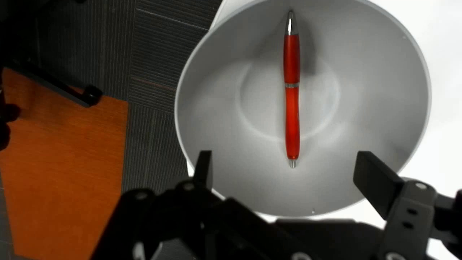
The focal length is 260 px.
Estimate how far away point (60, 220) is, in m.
1.40
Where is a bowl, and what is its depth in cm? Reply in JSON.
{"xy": [365, 82], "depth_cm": 21.7}
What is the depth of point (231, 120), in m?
0.25
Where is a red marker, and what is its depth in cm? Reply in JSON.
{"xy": [291, 38], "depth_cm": 19.8}
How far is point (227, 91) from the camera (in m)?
0.23
